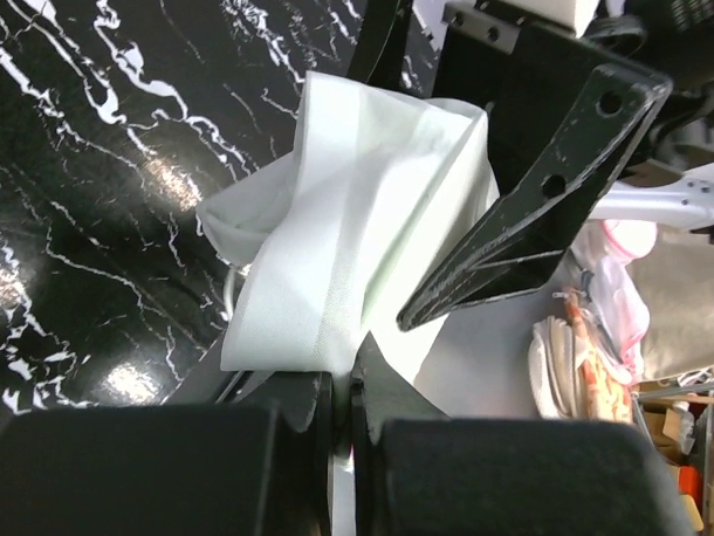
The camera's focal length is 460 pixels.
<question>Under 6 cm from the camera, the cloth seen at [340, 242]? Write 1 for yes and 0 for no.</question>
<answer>0</answer>
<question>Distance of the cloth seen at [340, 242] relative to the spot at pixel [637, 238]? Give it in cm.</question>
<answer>87.7 cm.</answer>
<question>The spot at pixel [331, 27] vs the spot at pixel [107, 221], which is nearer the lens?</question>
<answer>The spot at pixel [107, 221].</answer>
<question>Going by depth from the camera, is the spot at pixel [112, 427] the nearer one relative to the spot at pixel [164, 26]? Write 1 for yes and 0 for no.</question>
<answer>1</answer>
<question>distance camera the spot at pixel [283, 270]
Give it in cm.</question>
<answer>10.3 cm.</answer>
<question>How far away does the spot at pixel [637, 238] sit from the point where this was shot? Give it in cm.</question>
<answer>82.1 cm.</answer>
